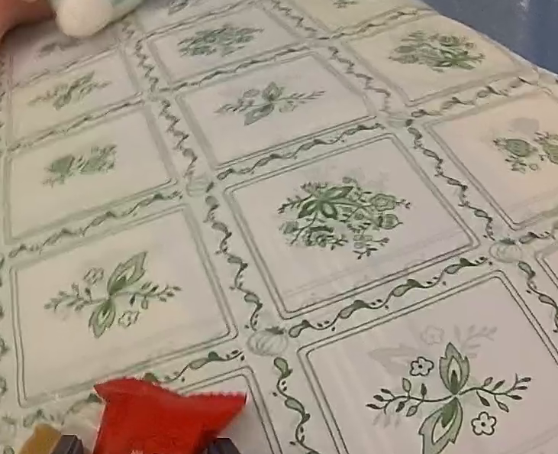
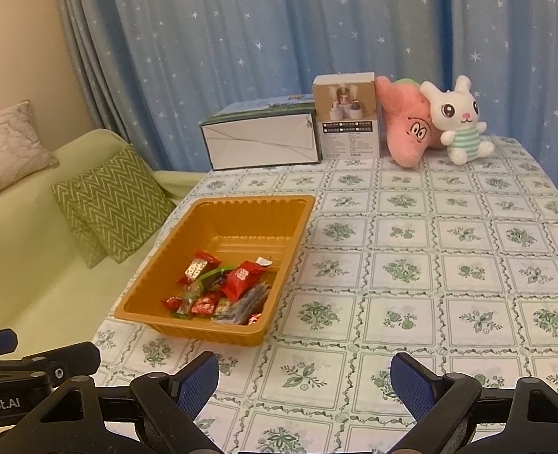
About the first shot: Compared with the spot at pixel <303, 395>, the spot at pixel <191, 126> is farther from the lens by eleven centimetres.
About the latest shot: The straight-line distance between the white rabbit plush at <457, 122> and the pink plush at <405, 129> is twelve centimetres.
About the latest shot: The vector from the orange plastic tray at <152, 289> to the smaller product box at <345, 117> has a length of fifty-three centimetres.
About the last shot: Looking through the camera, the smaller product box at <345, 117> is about seventy-three centimetres away.
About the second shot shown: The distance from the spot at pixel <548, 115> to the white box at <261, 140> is seventy-nine centimetres.
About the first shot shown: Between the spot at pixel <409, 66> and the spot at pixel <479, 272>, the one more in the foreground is the spot at pixel <479, 272>.
